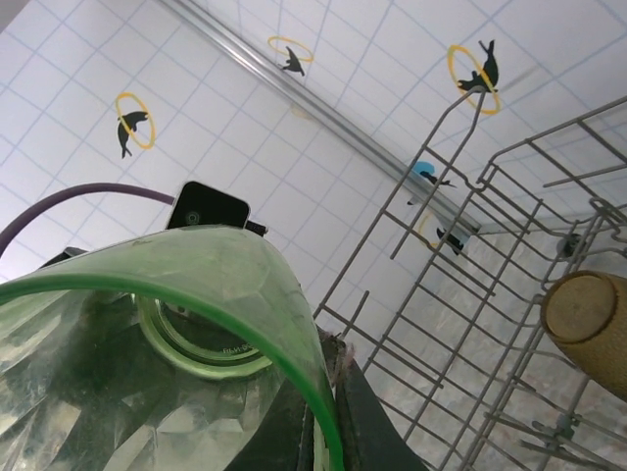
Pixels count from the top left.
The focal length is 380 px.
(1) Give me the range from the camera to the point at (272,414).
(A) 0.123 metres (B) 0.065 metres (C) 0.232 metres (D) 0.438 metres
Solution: B
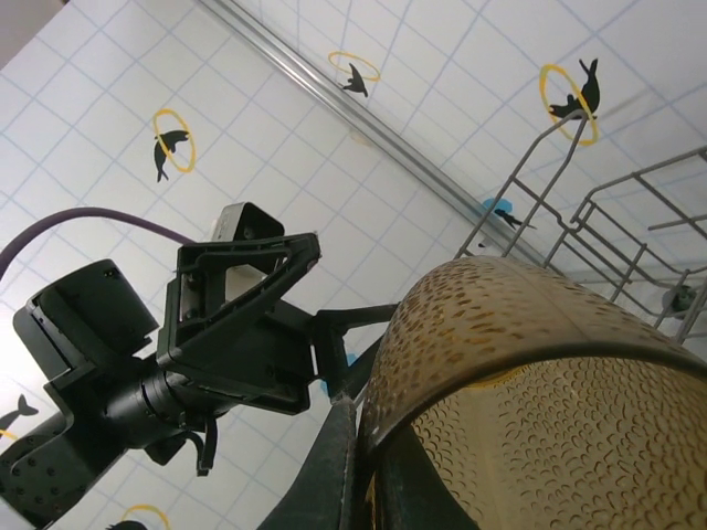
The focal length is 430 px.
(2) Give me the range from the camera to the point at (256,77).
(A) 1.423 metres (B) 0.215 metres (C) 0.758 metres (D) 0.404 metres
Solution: C
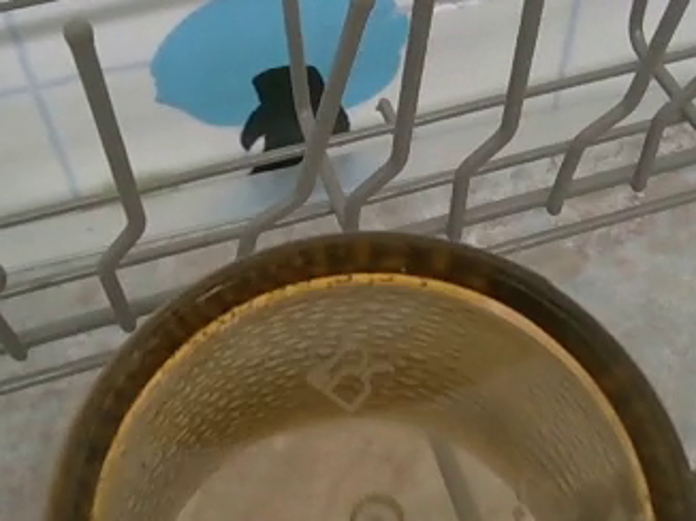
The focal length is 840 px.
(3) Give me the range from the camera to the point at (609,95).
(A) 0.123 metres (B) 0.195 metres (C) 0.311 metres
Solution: C
